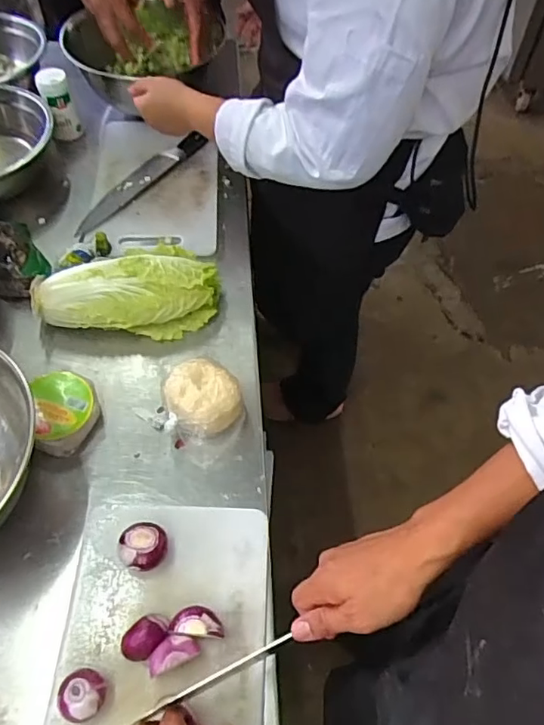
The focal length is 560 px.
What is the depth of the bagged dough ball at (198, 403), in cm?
68.1
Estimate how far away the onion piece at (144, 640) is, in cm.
54.7
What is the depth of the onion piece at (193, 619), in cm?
55.1
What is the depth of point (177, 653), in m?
0.520
